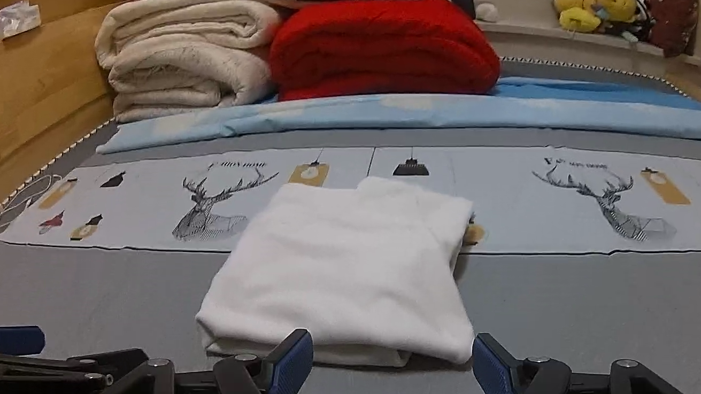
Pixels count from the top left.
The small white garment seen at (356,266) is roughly 0.227 m across.
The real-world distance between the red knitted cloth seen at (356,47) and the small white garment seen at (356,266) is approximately 0.701 m.
